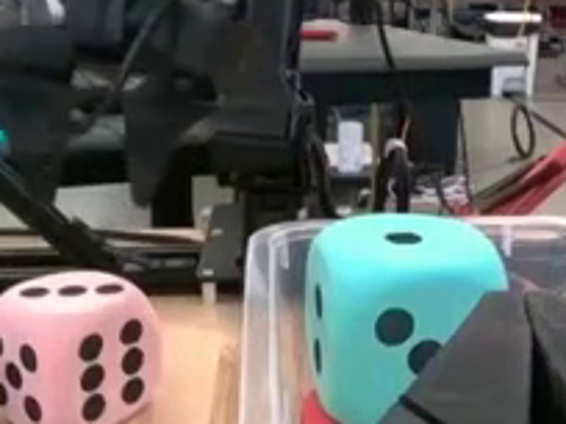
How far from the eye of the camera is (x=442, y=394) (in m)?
0.076

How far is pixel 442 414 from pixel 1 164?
72.8cm

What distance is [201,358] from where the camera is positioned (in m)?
0.669

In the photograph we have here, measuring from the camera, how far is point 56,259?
82.1cm

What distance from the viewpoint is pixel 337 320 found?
38.8 centimetres

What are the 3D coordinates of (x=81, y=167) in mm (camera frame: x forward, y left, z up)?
(1066, 220, 51)

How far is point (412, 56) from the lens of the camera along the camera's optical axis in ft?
3.988

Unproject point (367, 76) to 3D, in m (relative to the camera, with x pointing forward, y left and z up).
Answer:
(1.173, -0.112, 0.177)

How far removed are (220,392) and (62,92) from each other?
22.8cm

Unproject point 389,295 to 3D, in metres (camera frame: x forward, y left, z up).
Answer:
(0.377, -0.045, -0.035)

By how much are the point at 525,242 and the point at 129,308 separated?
0.801ft

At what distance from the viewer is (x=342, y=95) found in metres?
1.163

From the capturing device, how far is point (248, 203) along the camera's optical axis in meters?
0.785

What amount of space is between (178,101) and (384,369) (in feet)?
0.873

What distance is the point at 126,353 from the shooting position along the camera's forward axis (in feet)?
1.882

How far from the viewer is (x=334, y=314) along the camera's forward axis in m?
0.390

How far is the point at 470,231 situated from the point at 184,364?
1.010 ft
